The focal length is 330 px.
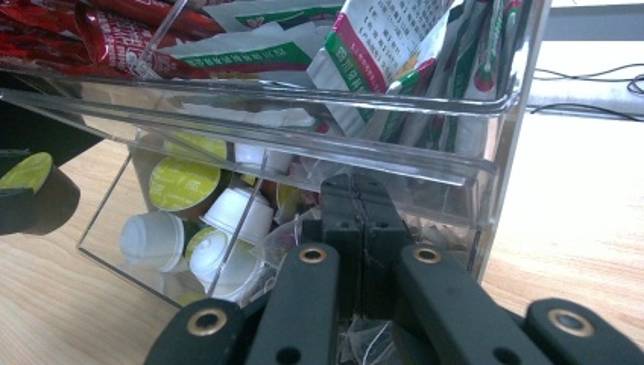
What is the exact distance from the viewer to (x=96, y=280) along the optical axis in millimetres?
319

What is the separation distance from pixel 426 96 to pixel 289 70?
5.6 cm

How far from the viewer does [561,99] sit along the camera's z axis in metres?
1.558

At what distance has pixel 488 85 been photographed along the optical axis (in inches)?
3.61

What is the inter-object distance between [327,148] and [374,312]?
0.045m

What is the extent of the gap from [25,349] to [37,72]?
251 mm

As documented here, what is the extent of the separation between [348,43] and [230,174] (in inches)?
6.29

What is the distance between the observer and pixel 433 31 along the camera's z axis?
102mm

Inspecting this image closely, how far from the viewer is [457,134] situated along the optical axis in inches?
4.56

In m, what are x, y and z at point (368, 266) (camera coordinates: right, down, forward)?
(0.011, 0.020, 0.080)

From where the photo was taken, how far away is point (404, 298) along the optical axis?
0.069 m

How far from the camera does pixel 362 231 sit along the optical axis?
0.269 feet

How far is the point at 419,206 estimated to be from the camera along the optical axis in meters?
0.123

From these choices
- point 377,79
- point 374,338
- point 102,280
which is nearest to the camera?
point 377,79

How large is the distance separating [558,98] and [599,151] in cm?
154.3

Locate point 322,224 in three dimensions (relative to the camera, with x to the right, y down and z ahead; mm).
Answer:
(0, 11, 83)

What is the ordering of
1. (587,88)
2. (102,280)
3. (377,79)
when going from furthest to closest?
(587,88) → (102,280) → (377,79)

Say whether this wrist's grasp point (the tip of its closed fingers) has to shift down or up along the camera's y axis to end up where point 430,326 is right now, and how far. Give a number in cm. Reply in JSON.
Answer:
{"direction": "down", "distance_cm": 1.8}

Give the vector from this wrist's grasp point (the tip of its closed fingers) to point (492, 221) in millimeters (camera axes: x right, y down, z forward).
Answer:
(56, 8, 11)

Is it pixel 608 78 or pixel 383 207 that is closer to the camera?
pixel 383 207

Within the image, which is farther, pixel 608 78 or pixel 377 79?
pixel 608 78

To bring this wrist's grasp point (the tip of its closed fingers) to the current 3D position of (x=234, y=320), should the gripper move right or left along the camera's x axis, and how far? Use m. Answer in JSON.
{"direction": "left", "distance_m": 0.024}

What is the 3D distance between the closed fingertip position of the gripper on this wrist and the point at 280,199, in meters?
0.125

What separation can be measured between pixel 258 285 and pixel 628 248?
28.5cm

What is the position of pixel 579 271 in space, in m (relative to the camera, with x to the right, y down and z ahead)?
(0.196, 0.068, 0.249)

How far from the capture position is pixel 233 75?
0.139 meters

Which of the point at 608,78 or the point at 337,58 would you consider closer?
the point at 337,58
